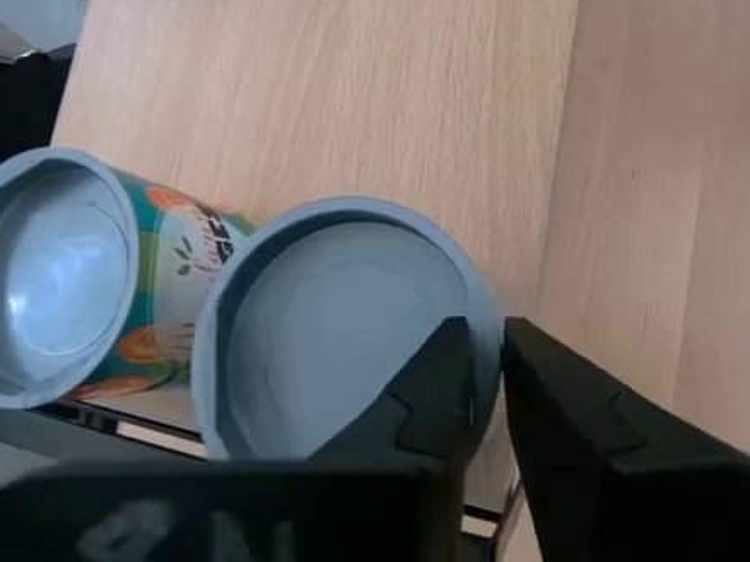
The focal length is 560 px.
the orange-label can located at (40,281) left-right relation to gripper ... Left.
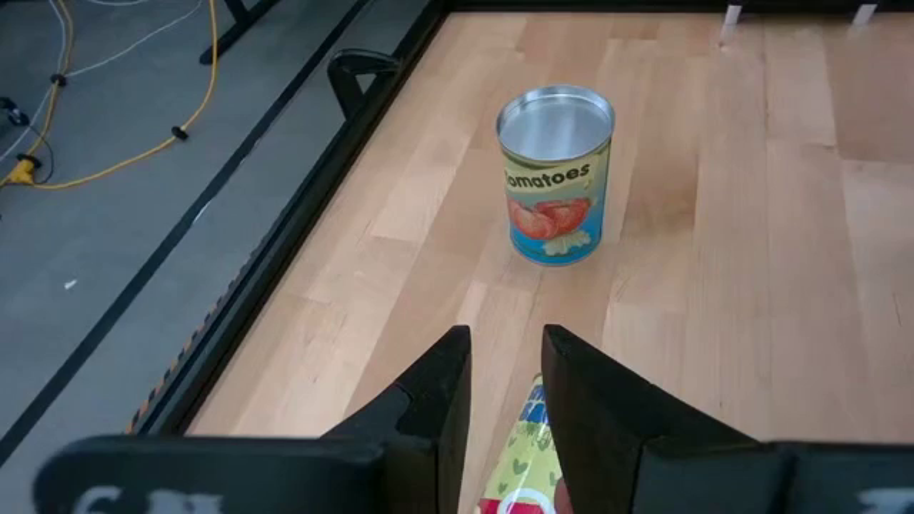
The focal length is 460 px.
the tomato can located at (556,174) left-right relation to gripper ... Right.
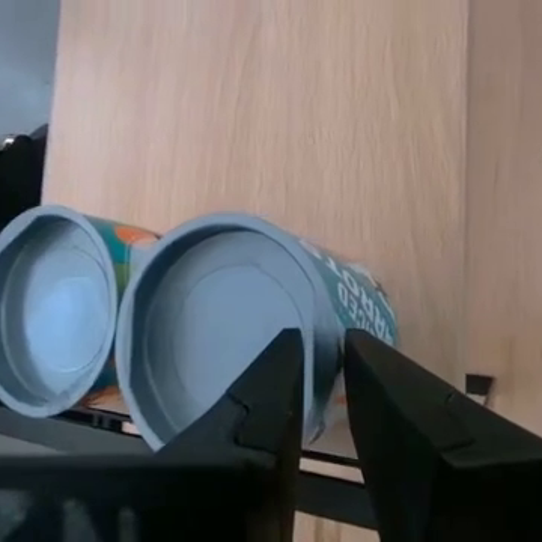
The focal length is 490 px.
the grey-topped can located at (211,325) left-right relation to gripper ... Left.
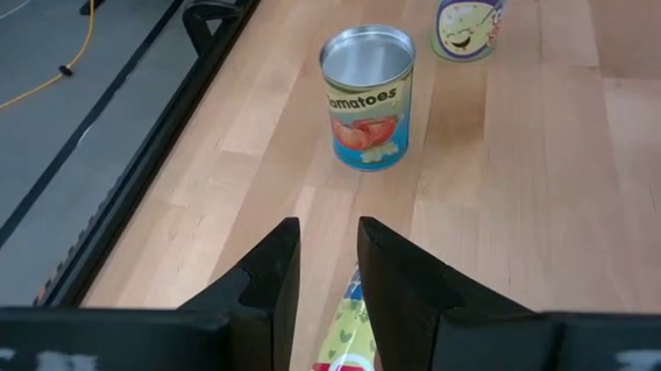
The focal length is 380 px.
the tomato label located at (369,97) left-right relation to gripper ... Right.
